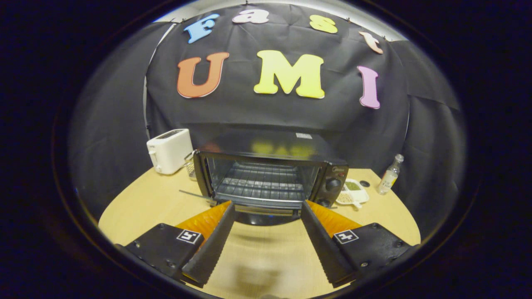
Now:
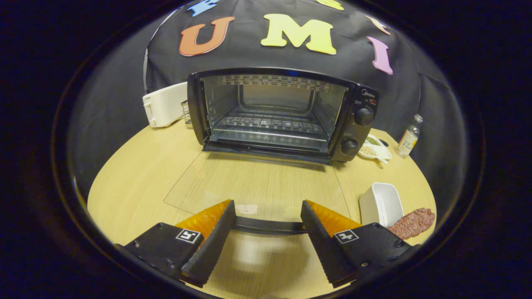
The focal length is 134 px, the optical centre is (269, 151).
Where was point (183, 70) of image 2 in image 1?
[182, 113]
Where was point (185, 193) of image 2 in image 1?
hidden
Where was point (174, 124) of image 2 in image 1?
[178, 172]
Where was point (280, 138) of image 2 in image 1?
[270, 196]
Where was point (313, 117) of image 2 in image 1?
[298, 175]
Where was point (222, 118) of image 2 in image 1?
[223, 179]
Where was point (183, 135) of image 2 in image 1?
[188, 186]
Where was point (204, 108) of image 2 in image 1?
[209, 177]
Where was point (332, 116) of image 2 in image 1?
[309, 183]
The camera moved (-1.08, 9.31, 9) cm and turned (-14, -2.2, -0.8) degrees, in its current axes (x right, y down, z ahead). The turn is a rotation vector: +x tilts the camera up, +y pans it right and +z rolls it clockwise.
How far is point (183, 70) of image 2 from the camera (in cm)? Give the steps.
Same point in image 1: (182, 113)
Lens distortion: too large to triangulate
Depth ~ 45.2 cm
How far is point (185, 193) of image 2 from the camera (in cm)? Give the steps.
Same point in image 1: hidden, so can't triangulate
Depth ~ 18.9 cm
